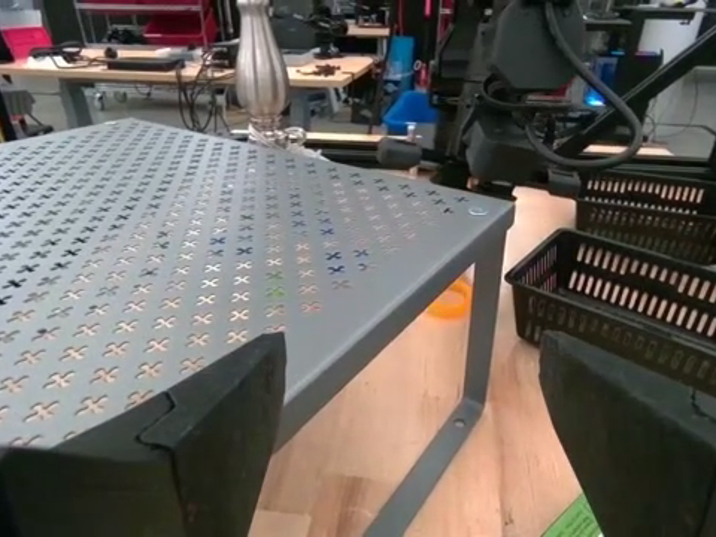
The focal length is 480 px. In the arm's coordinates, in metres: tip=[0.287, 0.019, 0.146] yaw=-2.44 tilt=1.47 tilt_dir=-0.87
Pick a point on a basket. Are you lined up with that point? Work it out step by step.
Basket: pixel (685, 218)
Going straight down, the gripper lands at: (416, 405)
Gap right in the image ≈ 0.277 m
Gap up in the image ≈ 0.333 m
Image right, in the arm's axes = (cos(yaw), sin(yaw)) = (cos(-2.44), sin(-2.44)) = (-0.764, -0.645)
Image up, in the arm's axes = (-sin(yaw), cos(yaw)) = (0.645, -0.764)
Move = gap right * image right + gap up * image up = 0.277 * (-0.764, -0.645) + 0.333 * (0.645, -0.764) = (0.003, -0.433) m
New position = tip + move = (0.287, 0.019) + (0.003, -0.433) = (0.290, -0.414) m
Distance to move = sqrt(0.003^2 + (-0.433)^2) = 0.433 m
Lined up (within 0.02 m)? 0.433 >= 0.02, so no
